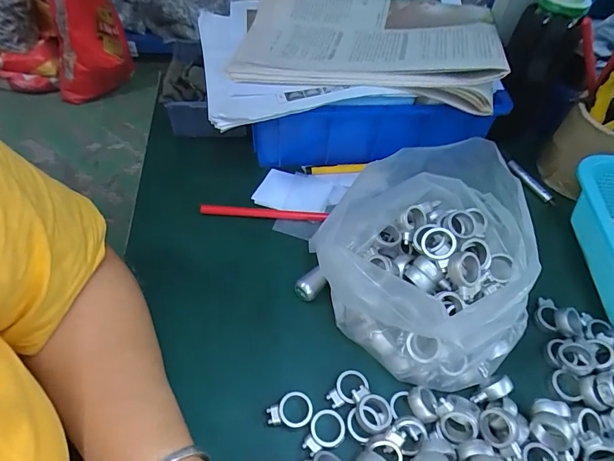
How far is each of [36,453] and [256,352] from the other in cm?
17.3

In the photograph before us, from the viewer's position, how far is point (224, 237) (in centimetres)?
41.3

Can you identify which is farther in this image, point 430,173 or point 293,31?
point 293,31

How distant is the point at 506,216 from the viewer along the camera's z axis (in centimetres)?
32.7

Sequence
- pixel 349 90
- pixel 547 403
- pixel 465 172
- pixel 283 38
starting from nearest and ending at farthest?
pixel 547 403
pixel 465 172
pixel 349 90
pixel 283 38

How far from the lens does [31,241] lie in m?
0.209

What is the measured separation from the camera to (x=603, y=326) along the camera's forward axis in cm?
35.2

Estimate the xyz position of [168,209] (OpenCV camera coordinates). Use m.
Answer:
(-0.150, -0.023, 0.432)

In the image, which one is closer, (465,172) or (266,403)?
(266,403)

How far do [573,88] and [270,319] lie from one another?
431 millimetres

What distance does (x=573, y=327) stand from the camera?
1.143 feet

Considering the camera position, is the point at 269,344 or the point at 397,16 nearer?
the point at 269,344

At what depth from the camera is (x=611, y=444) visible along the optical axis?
0.285m

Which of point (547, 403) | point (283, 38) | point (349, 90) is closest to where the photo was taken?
point (547, 403)

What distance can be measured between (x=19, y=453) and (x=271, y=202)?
0.298 m

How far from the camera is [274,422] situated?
11.74 inches

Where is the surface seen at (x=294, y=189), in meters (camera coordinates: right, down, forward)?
(-0.014, -0.045, 0.441)

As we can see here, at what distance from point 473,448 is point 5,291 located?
0.307 metres

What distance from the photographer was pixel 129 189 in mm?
1582

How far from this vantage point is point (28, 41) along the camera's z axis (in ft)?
6.576

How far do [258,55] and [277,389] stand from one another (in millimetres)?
339

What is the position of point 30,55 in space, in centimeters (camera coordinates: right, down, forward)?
(-139.1, -88.1, 199.6)
